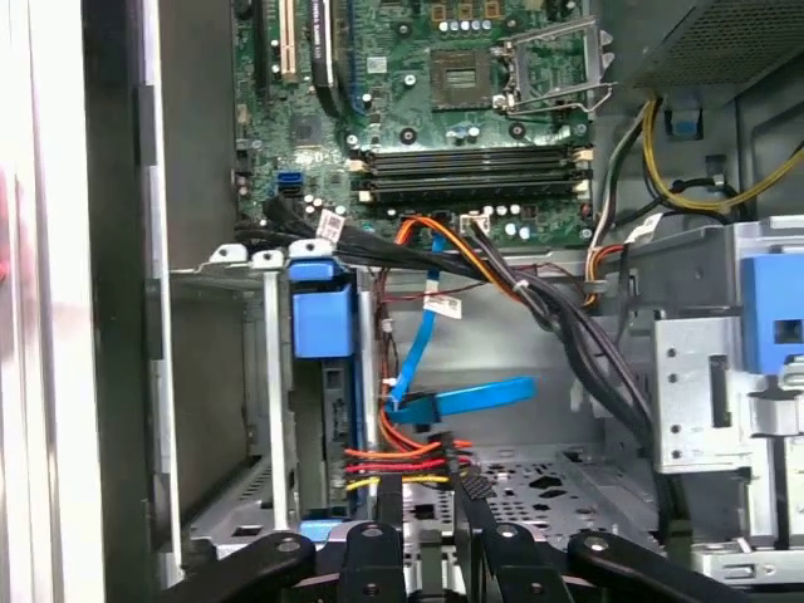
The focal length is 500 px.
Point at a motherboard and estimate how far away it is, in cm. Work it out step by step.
Location: (383, 112)
Edge pixels: (236, 124), (589, 124)
Apparent size = 589 - 236 = 353 px
Real size ≈ 24.5 cm
Distance from the camera = focal length × real size / apparent size = 500 × 24.5 / 353 = 34.7 cm
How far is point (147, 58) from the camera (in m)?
0.196
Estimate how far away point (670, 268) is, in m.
0.247
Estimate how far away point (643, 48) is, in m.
0.278
